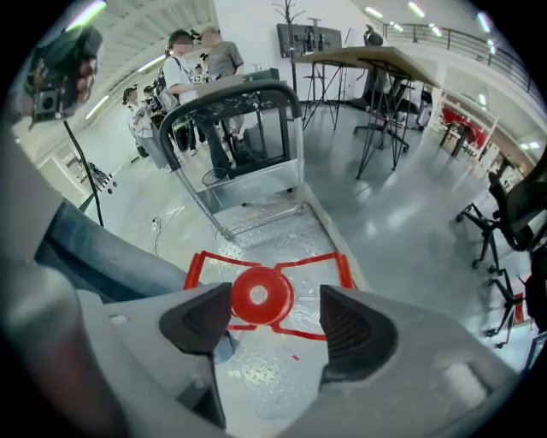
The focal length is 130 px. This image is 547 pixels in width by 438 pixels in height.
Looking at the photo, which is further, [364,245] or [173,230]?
[173,230]

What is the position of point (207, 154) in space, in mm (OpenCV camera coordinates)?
(-1239, -1262, 2071)

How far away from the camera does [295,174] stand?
1.837 feet

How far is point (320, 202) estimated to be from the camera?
0.686 metres

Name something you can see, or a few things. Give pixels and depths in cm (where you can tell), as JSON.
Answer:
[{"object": "cart handle", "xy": [248, 86]}, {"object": "bumpy metal cart", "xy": [271, 233], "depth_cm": 75.3}, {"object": "water jug", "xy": [300, 318]}]

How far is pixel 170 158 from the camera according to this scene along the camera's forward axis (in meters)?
0.360

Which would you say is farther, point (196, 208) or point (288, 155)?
point (196, 208)

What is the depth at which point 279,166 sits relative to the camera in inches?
20.18

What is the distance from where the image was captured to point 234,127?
1244 mm

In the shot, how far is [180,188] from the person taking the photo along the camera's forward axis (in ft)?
5.066

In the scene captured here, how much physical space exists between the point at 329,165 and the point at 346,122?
1.317 m

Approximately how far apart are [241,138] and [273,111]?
116.5cm

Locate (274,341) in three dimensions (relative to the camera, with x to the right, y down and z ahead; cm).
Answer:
(0.3, 51.3, 43.5)

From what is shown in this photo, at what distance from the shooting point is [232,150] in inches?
59.73

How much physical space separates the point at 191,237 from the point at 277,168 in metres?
0.999

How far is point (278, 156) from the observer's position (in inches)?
35.66

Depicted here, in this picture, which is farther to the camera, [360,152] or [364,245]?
[360,152]

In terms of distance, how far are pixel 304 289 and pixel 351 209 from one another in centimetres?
48.0
